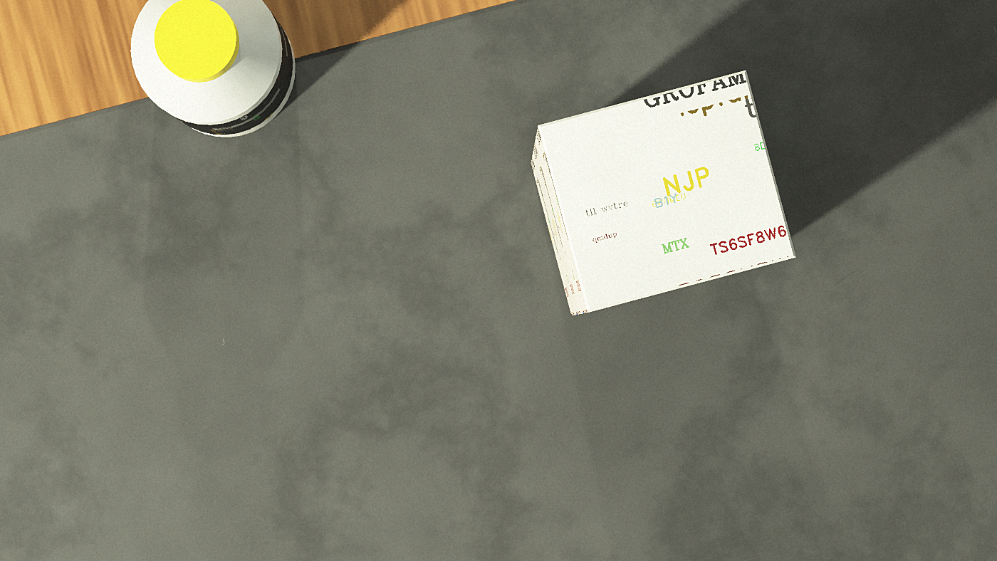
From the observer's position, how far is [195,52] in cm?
102.7

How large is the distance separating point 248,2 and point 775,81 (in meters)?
0.23

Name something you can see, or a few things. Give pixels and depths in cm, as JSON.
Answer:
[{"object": "box", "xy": [659, 194], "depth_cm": 93.1}]

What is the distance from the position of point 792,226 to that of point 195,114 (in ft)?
0.83

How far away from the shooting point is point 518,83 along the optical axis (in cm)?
114.6

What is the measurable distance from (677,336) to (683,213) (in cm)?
21.8

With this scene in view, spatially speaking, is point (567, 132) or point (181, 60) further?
point (181, 60)

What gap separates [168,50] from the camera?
1027 millimetres

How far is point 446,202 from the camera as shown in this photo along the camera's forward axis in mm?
1145

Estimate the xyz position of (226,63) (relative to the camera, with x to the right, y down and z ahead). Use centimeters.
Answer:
(-10.0, -7.9, 102.7)

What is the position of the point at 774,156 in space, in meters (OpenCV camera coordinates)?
(0.112, -0.050, 1.145)

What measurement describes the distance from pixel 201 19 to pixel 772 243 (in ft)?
0.78

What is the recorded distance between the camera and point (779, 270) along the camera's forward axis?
3.754 ft

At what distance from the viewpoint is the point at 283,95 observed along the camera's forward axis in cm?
111.9

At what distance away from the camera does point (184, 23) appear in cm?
102.7

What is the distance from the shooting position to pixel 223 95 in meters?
1.05

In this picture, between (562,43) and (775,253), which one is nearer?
(775,253)
